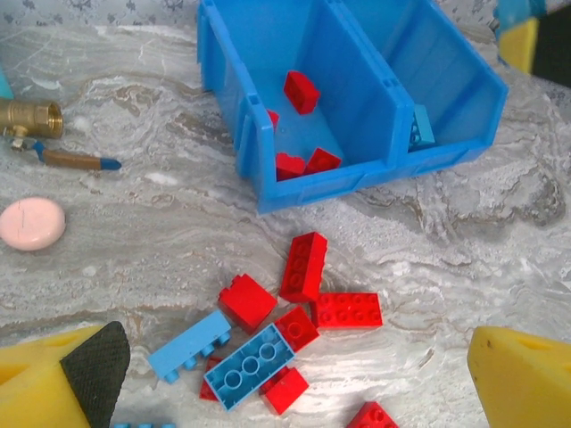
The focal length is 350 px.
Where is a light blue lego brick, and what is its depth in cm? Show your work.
Location: (252, 365)
Endpoints: (215, 394), (285, 340)
Size in the image = √((285 − 215)² + (394 − 340)²) = 88 px
Physical size ≈ 6.4 cm
Depth = focal length × physical size ÷ size in the image = 350 × 6.4 ÷ 88 = 25.5 cm
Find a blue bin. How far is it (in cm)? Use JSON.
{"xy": [377, 58], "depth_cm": 36.6}
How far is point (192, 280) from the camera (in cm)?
32.5
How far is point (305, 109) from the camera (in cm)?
44.7
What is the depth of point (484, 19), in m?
0.714
